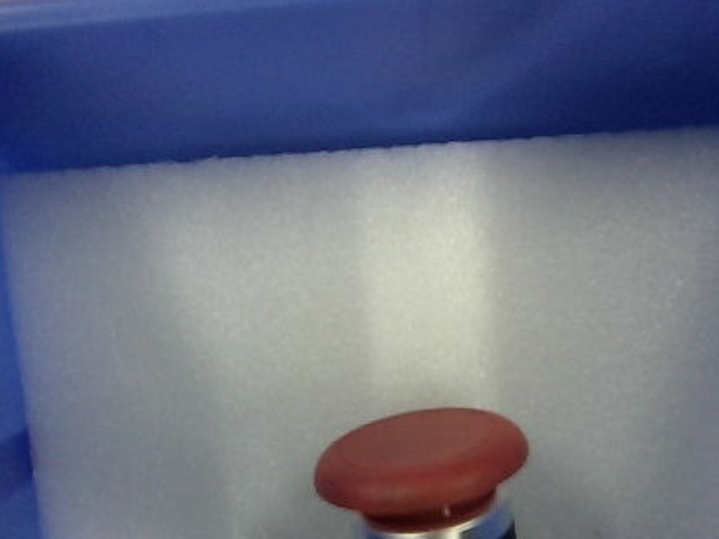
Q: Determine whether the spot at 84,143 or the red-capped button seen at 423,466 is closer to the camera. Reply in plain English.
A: The red-capped button seen at 423,466 is nearer.
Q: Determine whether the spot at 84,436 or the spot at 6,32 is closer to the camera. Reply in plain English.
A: The spot at 6,32 is nearer.
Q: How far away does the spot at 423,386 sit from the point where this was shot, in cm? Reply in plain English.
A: Maybe 17.0 cm.
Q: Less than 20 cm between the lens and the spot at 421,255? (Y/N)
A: Y
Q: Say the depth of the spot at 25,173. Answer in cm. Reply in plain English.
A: Its depth is about 17.1 cm.
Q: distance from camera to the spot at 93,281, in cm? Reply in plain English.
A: I'd say 17.2 cm.
